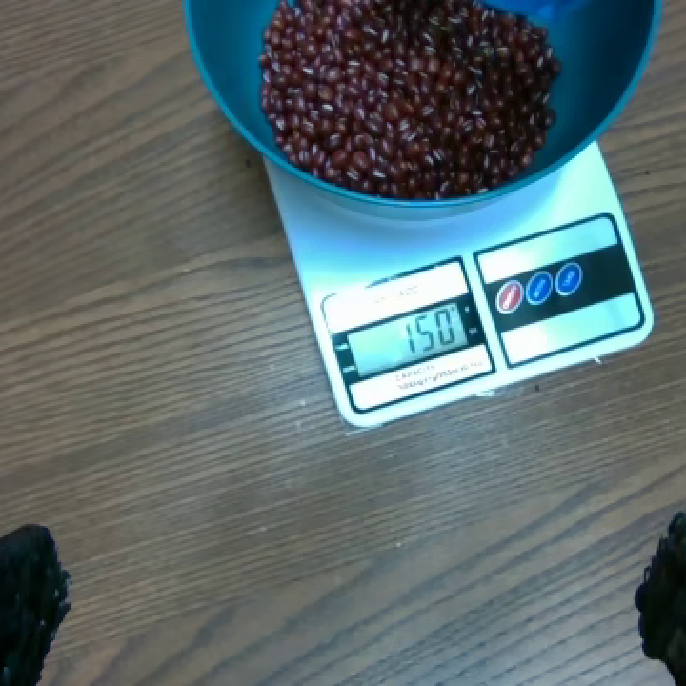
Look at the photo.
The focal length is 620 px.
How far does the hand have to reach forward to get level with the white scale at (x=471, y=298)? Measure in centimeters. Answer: 19.4 cm.
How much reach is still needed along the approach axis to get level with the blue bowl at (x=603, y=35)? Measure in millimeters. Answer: 193 mm.
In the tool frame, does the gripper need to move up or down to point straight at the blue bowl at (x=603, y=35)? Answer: Up.
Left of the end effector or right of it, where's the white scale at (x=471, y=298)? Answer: Right.
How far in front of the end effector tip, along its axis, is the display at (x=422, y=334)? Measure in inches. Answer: 7.3 in.
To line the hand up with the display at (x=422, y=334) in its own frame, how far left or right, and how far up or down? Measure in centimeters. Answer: Right 2.6 cm; down 4.8 cm.
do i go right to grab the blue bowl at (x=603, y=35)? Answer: Yep.
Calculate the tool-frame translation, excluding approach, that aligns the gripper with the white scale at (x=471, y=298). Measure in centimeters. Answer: Right 4.9 cm; down 3.4 cm.
